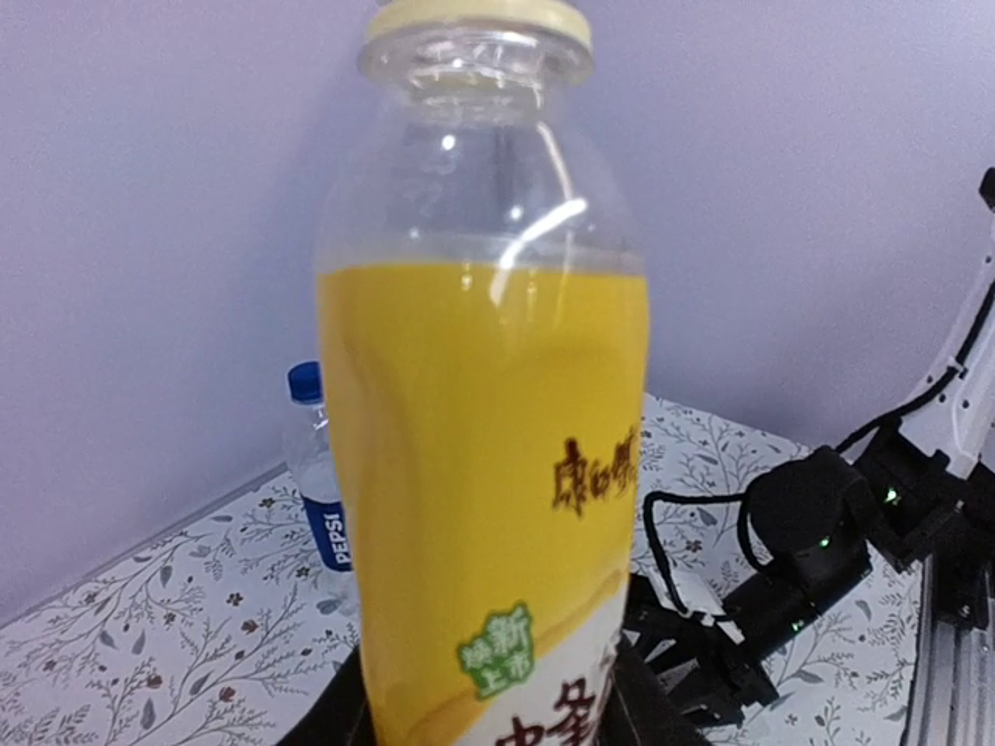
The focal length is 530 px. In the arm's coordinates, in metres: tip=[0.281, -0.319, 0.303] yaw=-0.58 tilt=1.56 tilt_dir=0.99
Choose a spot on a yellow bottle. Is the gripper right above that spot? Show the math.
Yellow bottle: pixel (482, 498)
Where the gripper would land: (494, 634)
Error right in the picture ~ -0.001 m
Error up in the picture ~ -0.024 m, ignoring height (the point only appears above the landing spot because of the viewpoint)
Picture right, in the arm's axes = (cos(yaw), sin(yaw)) = (cos(-0.58), sin(-0.58)) = (0.836, -0.548)
Picture up, in the arm's axes = (-sin(yaw), cos(yaw)) = (0.548, 0.836)
Move = error right * picture right + error up * picture up = -0.001 * (0.836, -0.548) + (-0.024) * (0.548, 0.836) = (-0.014, -0.020) m
New position = tip + move = (0.281, -0.319) + (-0.014, -0.020) = (0.267, -0.339) m
Distance to move = sqrt((-0.014)**2 + (-0.020)**2) = 0.024 m
Lined up (within 0.02 m)? 0.024 >= 0.02, so no
